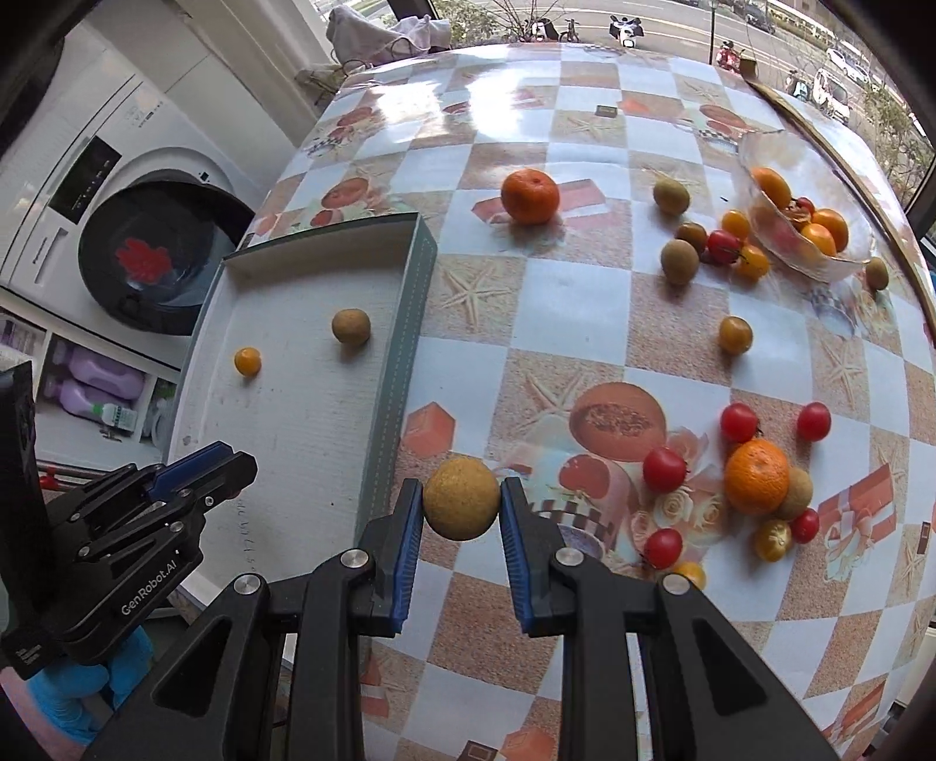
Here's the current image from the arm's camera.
The tan round fruit at 461,498 is the destination. Which way should the orange at 757,477 be pushed: left or right?
Answer: left
Toward which side of the frame must the orange at 757,477 be moved to get to the mandarin at 530,196? Say left or right.
Answer: left
With the gripper camera view in mind, would the tan round fruit at 461,498 be wider than 1.3 centimetres?
Answer: yes
Tell me whether the mandarin at 530,196 has to head closer to the camera or farther from the camera to reach the orange at 757,477.
Answer: closer
Would carrying the mandarin at 530,196 to the tan round fruit at 461,498 move it farther from the camera or closer to the camera?
Answer: closer
In image coordinates, must the mandarin at 530,196 move up or down to reach the tan round fruit at 461,498?
Answer: down
From what you can see on screen, is the orange at 757,477 up or down from the mandarin at 530,196?
Answer: down
